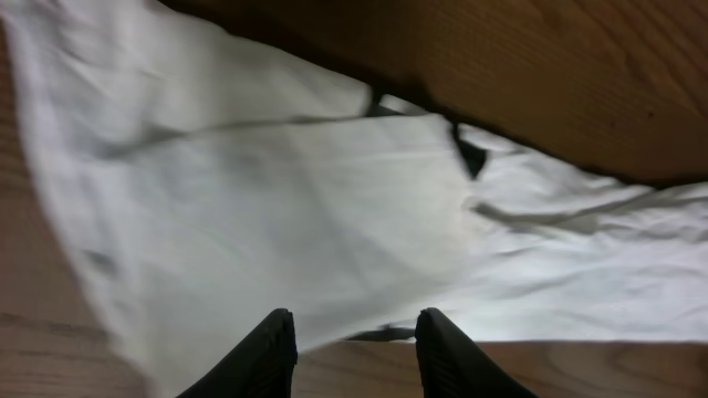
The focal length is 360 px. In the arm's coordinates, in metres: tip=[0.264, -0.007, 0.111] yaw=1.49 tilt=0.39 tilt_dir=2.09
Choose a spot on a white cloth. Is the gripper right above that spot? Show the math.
White cloth: pixel (241, 202)
Spot straight below the gripper: (288, 209)
Gap right in the picture ≈ -0.025 m
Gap up in the picture ≈ 0.005 m
Picture right, in the arm's axes = (cos(yaw), sin(yaw)) = (cos(1.49), sin(1.49)) = (0.081, 0.997)
Picture up, in the arm's axes = (-sin(yaw), cos(yaw)) = (-0.997, 0.081)
Move = gap right * picture right + gap up * picture up = -0.025 * (0.081, 0.997) + 0.005 * (-0.997, 0.081) = (-0.007, -0.025) m
Goal = tip + move = (0.264, -0.007) + (-0.007, -0.025) = (0.257, -0.032) m
Length of the move = sqrt((-0.007)^2 + (-0.025)^2) = 0.026 m
Lined up (within 0.02 m)? 0.026 >= 0.02, so no
